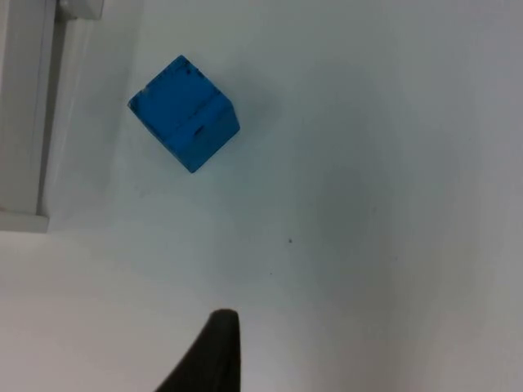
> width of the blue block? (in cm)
around 6.4 cm
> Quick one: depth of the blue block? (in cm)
around 32.0 cm
